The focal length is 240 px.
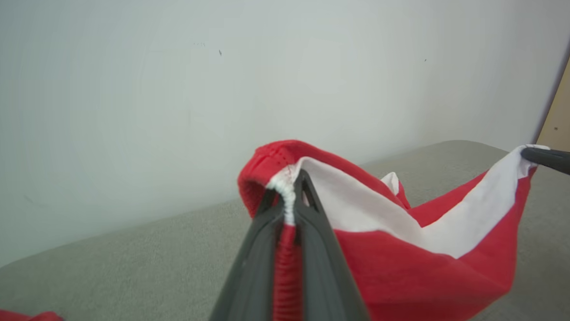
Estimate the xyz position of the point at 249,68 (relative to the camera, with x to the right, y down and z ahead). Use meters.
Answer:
(-0.073, -0.186, 0.466)

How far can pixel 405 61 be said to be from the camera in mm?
607

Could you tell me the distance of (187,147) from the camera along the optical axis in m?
0.47

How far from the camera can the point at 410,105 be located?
666 millimetres

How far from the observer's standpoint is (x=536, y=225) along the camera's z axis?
12.01 inches

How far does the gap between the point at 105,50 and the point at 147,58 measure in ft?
0.21

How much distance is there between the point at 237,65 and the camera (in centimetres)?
45.5

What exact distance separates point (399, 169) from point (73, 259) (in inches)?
21.63

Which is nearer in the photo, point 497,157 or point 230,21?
point 230,21

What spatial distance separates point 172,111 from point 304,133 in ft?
0.95

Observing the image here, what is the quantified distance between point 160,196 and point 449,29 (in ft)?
2.78

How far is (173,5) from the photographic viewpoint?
0.38 m

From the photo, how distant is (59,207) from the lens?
0.42m

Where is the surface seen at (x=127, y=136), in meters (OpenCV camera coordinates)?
(-0.292, -0.044, 0.425)

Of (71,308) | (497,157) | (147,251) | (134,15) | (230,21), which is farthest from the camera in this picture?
(497,157)

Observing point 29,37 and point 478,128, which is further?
point 478,128

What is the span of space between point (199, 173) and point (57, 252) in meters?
0.25

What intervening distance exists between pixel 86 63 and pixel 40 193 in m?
0.25

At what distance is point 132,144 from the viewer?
433 millimetres

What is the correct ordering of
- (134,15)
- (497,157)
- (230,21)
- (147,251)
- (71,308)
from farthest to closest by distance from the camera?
(497,157)
(230,21)
(134,15)
(147,251)
(71,308)

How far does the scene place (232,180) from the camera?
536 mm

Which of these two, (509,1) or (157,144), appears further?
(509,1)

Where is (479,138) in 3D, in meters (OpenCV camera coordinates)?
(0.721, -0.082, 0.856)
